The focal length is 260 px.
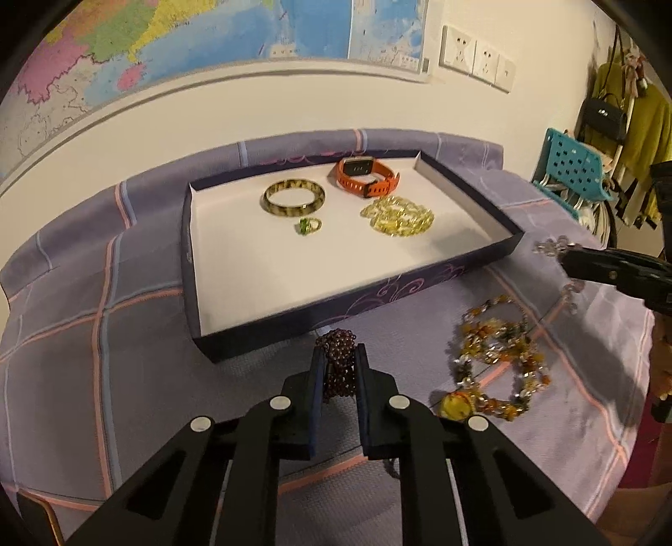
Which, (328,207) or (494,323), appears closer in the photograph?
(494,323)

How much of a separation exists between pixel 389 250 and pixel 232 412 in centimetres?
16.9

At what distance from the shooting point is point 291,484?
10.0 cm

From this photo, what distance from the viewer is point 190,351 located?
0.465 feet

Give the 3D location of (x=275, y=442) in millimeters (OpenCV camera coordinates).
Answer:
(-18, 44, 64)

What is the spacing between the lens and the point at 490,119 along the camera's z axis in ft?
1.36

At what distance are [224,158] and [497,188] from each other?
41.2 centimetres

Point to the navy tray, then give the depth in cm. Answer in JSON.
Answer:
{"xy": [252, 345], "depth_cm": 14.1}

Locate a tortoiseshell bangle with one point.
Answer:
[294, 198]

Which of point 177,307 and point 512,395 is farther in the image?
point 177,307

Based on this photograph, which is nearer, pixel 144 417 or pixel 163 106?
pixel 144 417

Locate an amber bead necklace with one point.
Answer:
[496, 361]

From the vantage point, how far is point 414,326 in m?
0.17

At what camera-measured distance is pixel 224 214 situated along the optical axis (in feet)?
0.75

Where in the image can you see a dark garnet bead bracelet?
[337,361]

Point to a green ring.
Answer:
(309, 226)

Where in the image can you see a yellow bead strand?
[399, 216]

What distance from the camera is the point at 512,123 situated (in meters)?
0.44

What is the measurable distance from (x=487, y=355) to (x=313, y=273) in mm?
139

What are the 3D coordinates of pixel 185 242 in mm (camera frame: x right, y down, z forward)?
(-112, -35, 164)

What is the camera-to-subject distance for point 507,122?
1.430 feet

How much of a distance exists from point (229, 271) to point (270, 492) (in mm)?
165

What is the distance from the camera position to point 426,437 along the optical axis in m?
0.06
